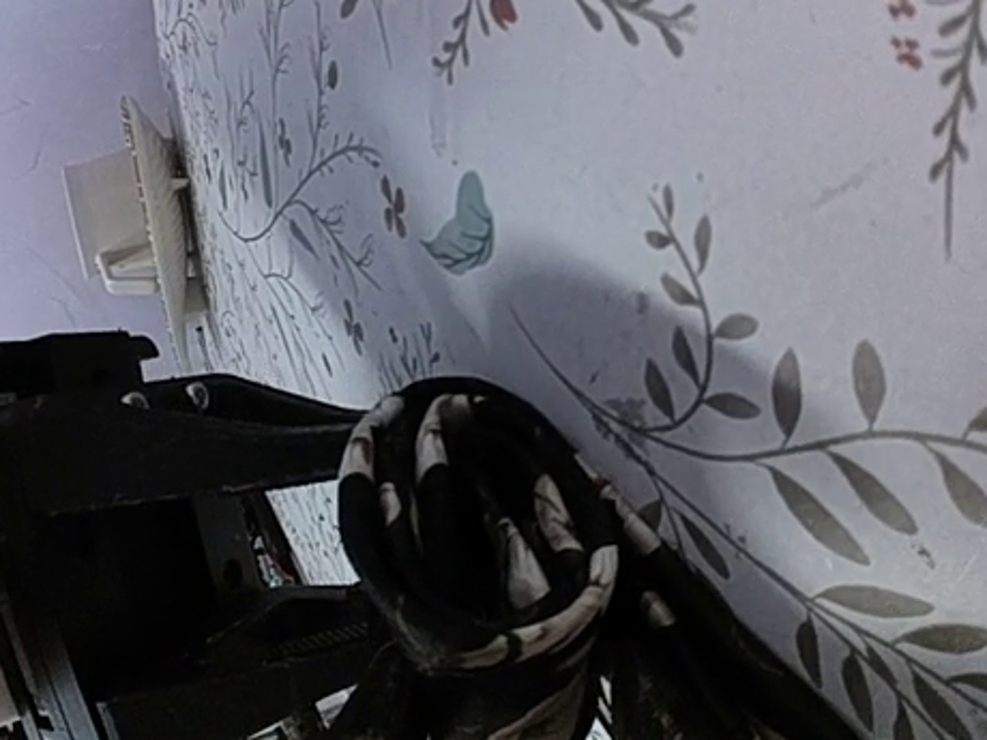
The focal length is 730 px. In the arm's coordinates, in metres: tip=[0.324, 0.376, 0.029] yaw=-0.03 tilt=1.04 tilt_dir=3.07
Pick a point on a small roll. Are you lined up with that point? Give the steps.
Small roll: pixel (475, 554)
Spot straight below the gripper: (519, 662)
Error right in the picture ≈ -0.009 m
Error up in the picture ≈ 0.015 m
Picture right, in the arm's axes = (cos(yaw), sin(yaw)) = (cos(-0.03), sin(-0.03)) = (1.000, -0.030)
Picture up, in the arm's axes = (-sin(yaw), cos(yaw)) = (0.030, 1.000)
Move = error right × picture right + error up × picture up = -0.009 × (1.000, -0.030) + 0.015 × (0.030, 1.000) = (-0.009, 0.015) m
Target = tip + move = (0.324, 0.376) + (-0.009, 0.015) = (0.315, 0.391) m
Distance to move = √((-0.009)² + 0.015²) = 0.017 m
Lined up (within 0.02 m)? 0.017 < 0.02, so yes
